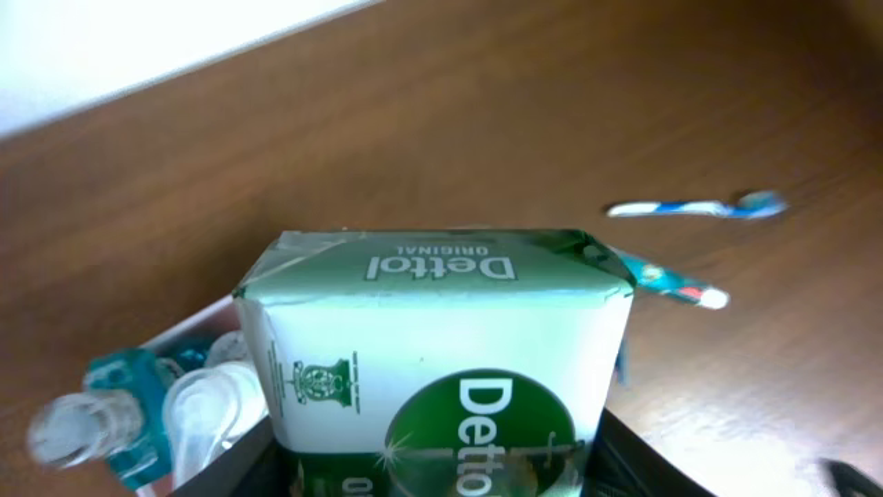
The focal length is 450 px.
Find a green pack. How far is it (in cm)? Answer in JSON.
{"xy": [433, 337], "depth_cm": 6.0}
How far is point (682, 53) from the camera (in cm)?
51.7
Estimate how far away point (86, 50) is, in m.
0.380
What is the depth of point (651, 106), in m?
0.493
